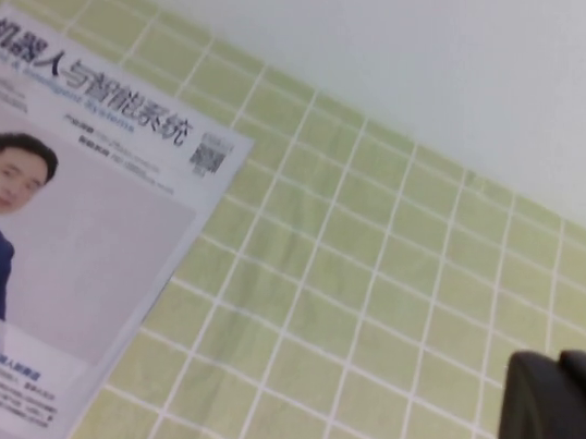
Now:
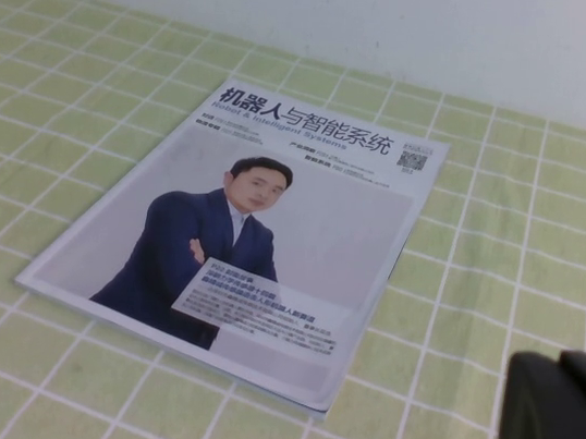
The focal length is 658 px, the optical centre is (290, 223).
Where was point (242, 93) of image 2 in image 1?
[16, 29]
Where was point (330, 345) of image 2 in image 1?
[49, 414]
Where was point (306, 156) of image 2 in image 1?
[81, 137]
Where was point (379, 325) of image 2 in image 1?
[118, 382]
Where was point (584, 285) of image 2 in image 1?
[349, 334]
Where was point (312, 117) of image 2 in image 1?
[100, 78]
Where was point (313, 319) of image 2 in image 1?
[37, 376]
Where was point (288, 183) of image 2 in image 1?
[48, 176]
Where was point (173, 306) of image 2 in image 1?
out of view
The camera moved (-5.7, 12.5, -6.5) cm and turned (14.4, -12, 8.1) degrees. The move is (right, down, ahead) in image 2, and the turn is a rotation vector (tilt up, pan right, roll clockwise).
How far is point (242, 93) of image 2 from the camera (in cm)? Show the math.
Match in image 1: (16, 29)
Lens distortion: small
Without the rotation = (16, 29) rotated by (-14.4, 12, -8.1) degrees = (162, 233)
Shift in y = 233 - 93 = 140 px
Pixels from centre = 233 - 223 = 10 px
Depth = (focal length * move down - pixels from centre * move ahead) / shift = (658 * 12.5 - 10 * (-6.5)) / 140 = (8225 - (-65)) / 140 = 8290 / 140 = 59.2 cm
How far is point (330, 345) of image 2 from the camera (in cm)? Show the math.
Match in image 1: (49, 414)
Lens distortion: small
Without the rotation = (49, 414) rotated by (-14.4, 12, -8.1) degrees = (220, 622)
Shift in y = 622 - 345 = 277 px
Pixels from centre = 622 - 223 = 399 px
Depth = (focal length * move down - pixels from centre * move ahead) / shift = (658 * 12.5 - 399 * (-6.5)) / 277 = (8225 - (-2593.5)) / 277 = 10818.5 / 277 = 39.1 cm
